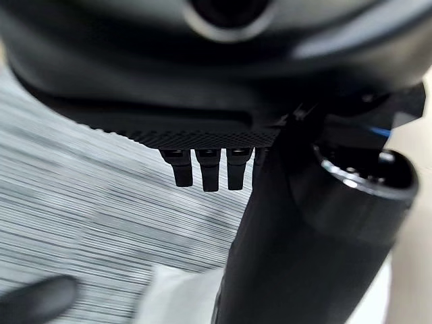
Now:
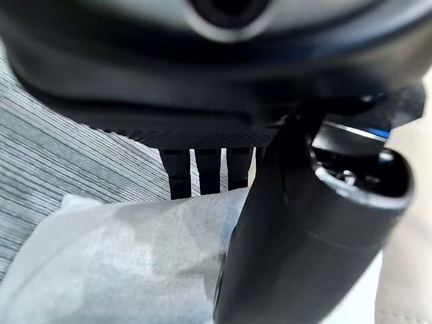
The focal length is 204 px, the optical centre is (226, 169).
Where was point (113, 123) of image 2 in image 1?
on the gripper
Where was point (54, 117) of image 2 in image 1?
[145, 199]
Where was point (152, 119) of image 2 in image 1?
on the gripper
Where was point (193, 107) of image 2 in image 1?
on the gripper
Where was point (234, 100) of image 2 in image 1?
on the gripper
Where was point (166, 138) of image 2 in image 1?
on the gripper
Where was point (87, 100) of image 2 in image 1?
on the gripper
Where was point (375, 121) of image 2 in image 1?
on the gripper
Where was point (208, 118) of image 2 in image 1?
on the gripper
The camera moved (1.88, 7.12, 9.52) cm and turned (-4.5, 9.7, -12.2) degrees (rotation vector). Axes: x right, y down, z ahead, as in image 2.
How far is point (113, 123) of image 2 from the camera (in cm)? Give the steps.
Same point in image 1: it moves with the camera, so can't triangulate
Depth ~ 7.3 cm
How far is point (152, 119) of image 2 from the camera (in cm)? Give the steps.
Same point in image 1: it moves with the camera, so can't triangulate
Depth ~ 7.0 cm
